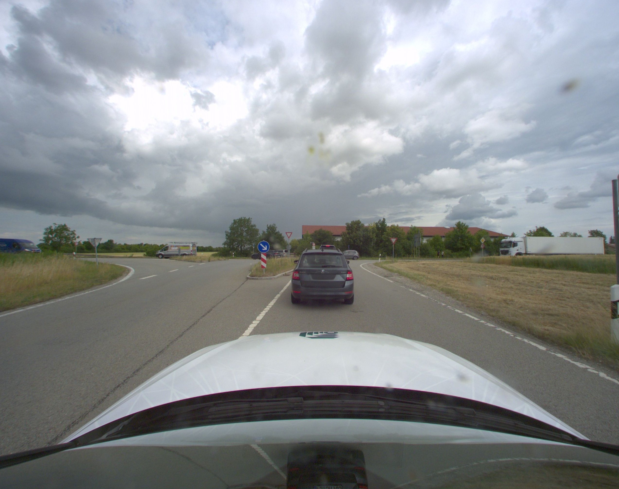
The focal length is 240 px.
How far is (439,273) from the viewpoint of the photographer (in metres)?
14.9

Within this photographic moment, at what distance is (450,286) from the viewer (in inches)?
387

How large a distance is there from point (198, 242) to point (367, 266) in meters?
29.3

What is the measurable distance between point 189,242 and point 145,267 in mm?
21186

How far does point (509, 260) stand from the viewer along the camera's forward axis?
22.1m

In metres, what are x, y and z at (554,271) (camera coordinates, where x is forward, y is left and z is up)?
(15.38, -16.45, -1.78)

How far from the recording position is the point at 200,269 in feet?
55.4

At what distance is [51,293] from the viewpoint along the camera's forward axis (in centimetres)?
796

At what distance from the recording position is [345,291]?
5581mm

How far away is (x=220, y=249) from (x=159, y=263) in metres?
27.0

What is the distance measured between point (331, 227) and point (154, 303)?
7259 centimetres

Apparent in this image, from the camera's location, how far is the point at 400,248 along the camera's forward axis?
1930 inches

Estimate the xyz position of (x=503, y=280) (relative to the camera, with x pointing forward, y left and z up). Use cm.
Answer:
(1199, -1008, -181)

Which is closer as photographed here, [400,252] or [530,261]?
[530,261]

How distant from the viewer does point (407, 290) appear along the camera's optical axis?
332 inches

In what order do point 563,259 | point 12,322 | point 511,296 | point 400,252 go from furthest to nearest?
point 400,252 > point 563,259 > point 511,296 > point 12,322

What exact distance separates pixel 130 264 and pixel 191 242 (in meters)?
16.4

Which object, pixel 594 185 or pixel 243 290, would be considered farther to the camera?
pixel 243 290

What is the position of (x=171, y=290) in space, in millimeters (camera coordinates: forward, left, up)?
(8489, 4892, -1611)

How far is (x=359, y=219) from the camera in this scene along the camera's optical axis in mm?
51786

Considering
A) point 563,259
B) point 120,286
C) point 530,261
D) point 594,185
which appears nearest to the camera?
point 594,185

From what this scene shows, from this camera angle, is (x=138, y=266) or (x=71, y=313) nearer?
(x=71, y=313)

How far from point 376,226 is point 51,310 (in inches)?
2311
